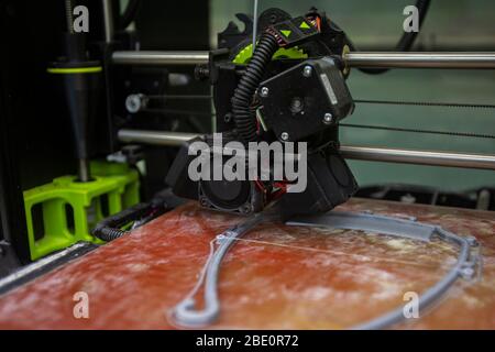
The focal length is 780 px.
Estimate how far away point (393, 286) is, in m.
0.376
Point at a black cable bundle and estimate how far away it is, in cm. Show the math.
Location: (251, 86)
Endpoints: (239, 133), (267, 32)
Span in pixels = sqrt((267 - 239)^2 + (133 - 32)^2) = 105 px
Physical span: about 5.6 cm
Distance from the camera = focal length * physical span / span in pixels = 780 * 5.6 / 105 = 41.6 cm
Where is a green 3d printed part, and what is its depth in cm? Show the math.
Location: (77, 206)
Endpoints: (28, 234), (136, 173)
Span in pixels = sqrt((136 - 28)^2 + (234 - 173)^2) = 124 px
Physical span: about 8.4 cm
Distance from the camera = focal length * physical span / span in pixels = 780 * 8.4 / 124 = 52.8 cm
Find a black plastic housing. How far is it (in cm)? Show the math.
Location: (311, 98)
Endpoints: (263, 116), (344, 83)
Span in pixels = sqrt((344 - 263)^2 + (116 - 83)^2) = 87 px
Physical span: about 4.5 cm
Distance from the camera = focal length * physical span / span in pixels = 780 * 4.5 / 87 = 40.3 cm
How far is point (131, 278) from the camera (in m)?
0.387
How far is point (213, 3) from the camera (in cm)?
69.5
